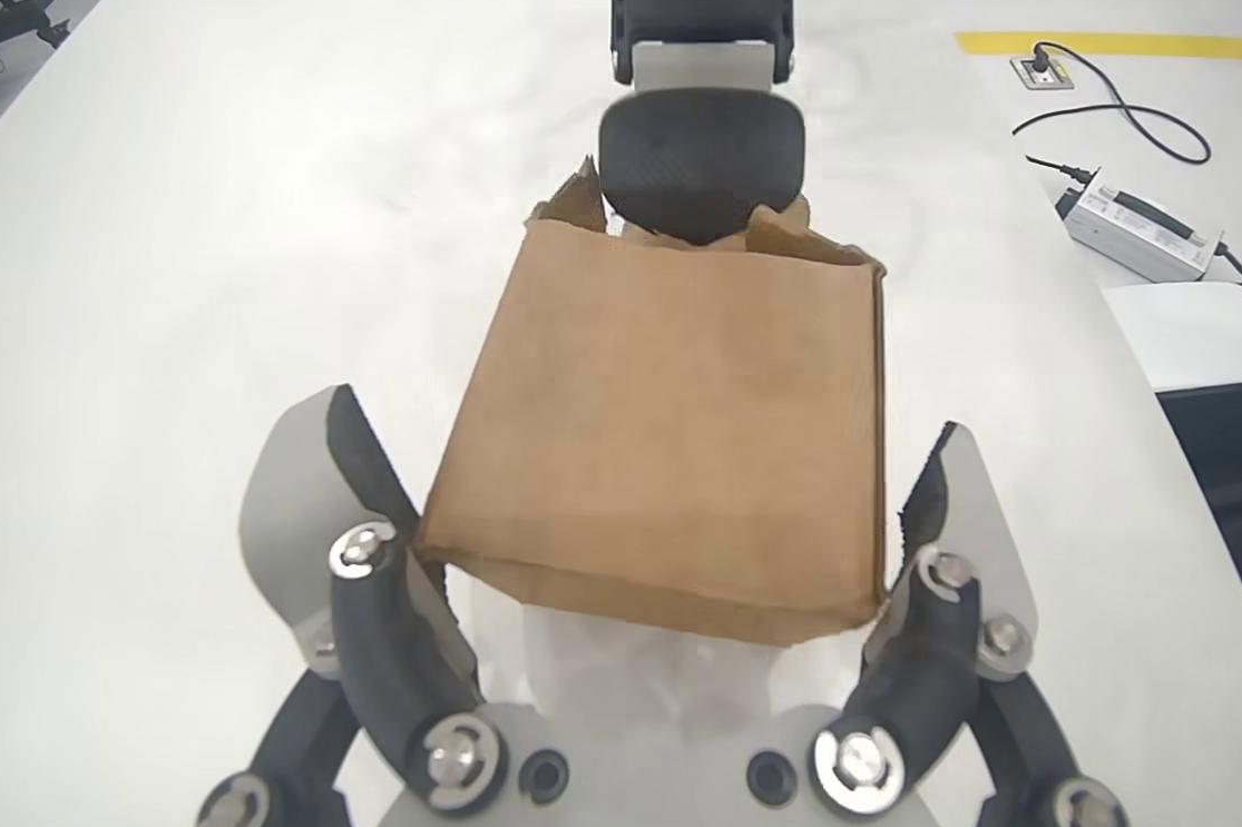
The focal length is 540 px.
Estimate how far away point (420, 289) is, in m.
0.221
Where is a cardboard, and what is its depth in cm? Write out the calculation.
Location: (665, 448)
Edge pixels: (476, 366), (881, 443)
Size in the image = sqrt((881 - 476)**2 + (443 - 366)**2) = 412 px
Physical size ~ 8.3 cm
Depth = focal length * physical size / size in the image = 540 * 8.3 / 412 = 10.9 cm
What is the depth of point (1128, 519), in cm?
17.5
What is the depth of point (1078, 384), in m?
0.200
